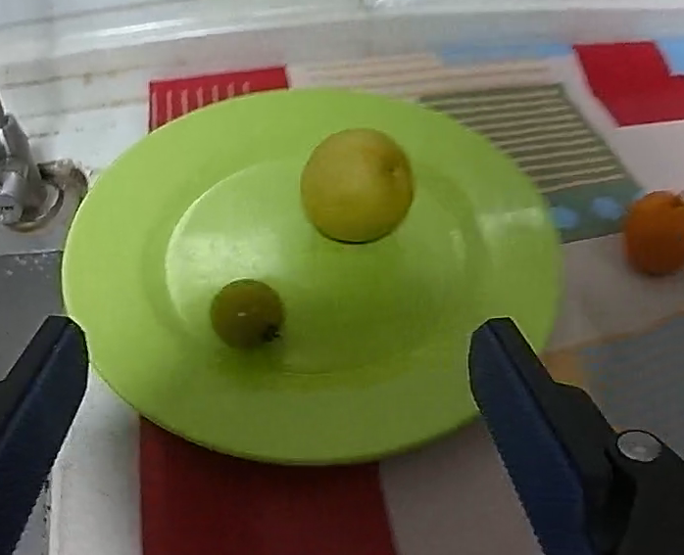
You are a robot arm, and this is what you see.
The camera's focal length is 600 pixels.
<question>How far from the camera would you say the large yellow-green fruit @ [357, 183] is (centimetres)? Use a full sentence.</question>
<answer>The large yellow-green fruit @ [357, 183] is at a depth of 26.2 centimetres.</answer>
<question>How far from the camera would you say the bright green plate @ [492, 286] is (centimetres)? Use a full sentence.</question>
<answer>The bright green plate @ [492, 286] is at a depth of 25.3 centimetres.</answer>
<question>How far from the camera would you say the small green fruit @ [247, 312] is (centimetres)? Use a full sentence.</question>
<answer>The small green fruit @ [247, 312] is at a depth of 22.2 centimetres.</answer>
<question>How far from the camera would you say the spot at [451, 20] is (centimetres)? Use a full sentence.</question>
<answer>The spot at [451, 20] is at a depth of 36.9 centimetres.</answer>
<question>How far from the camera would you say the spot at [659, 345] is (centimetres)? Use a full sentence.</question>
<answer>The spot at [659, 345] is at a depth of 24.5 centimetres.</answer>
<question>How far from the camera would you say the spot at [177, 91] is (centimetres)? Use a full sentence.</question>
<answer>The spot at [177, 91] is at a depth of 34.0 centimetres.</answer>
